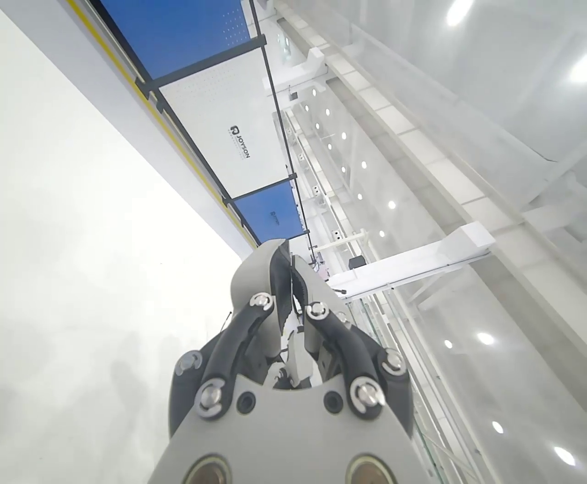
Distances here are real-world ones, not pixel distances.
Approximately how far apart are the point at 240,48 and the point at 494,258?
3.926m

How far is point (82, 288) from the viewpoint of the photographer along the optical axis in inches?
8.93

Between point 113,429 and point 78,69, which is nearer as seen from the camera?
point 113,429

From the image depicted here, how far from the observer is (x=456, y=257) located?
2959 millimetres

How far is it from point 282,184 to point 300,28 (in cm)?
570.5

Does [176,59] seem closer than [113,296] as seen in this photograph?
No

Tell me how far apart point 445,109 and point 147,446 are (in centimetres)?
477.3

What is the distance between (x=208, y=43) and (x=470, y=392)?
260.38 inches

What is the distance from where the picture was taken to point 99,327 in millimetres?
232

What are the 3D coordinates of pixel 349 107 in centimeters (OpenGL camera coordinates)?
(160.5, 395.2, -550.9)

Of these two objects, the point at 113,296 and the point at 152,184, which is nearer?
the point at 113,296

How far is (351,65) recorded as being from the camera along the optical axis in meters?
4.922

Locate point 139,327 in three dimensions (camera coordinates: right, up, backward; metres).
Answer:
(-0.208, -0.099, -0.284)

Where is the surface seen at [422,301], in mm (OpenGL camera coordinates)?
(3092, -1075, -4833)

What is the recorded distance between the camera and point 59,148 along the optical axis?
0.246 metres

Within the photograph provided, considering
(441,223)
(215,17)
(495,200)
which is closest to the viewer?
(215,17)

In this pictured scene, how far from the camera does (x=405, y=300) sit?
527.0cm

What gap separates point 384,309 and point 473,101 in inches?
185.17

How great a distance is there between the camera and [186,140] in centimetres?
197.4

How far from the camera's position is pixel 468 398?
162.31 inches

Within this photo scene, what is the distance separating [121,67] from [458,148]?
14.171ft

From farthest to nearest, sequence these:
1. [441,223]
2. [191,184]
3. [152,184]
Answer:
[441,223] > [191,184] > [152,184]

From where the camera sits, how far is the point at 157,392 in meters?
0.275
